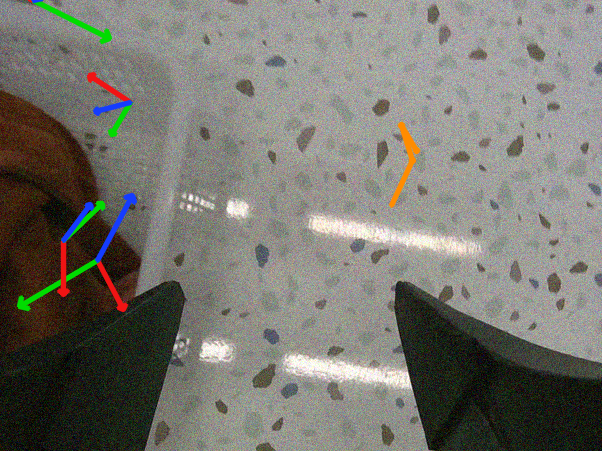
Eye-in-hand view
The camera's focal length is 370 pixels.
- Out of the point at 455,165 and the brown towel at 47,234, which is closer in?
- the brown towel at 47,234
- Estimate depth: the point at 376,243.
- 0.343 meters
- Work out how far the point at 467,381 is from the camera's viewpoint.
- 0.083 meters
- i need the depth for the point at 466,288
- 0.346 meters
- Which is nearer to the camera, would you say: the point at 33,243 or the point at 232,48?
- the point at 33,243
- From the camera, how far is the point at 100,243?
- 0.289 meters
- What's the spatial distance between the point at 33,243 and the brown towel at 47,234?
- 0.008 meters
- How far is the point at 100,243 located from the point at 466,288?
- 0.324 meters
